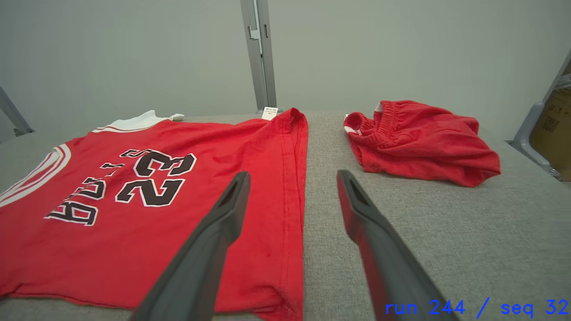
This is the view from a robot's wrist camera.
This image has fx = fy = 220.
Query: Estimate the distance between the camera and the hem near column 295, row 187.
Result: 9.6 inches
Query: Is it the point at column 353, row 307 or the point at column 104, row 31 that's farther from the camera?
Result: The point at column 104, row 31
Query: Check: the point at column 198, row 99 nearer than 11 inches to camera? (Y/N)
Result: N
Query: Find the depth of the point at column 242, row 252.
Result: 7.4 inches
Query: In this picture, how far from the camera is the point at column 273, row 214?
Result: 8.6 inches
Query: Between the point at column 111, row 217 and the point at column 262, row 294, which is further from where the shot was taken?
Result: The point at column 111, row 217
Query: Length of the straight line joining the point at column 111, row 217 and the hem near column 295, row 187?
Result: 7.7 inches
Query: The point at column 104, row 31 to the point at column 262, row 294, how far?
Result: 30.9 inches
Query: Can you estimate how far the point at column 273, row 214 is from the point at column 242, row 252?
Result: 1.8 inches
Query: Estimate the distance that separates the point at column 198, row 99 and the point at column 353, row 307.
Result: 26.9 inches
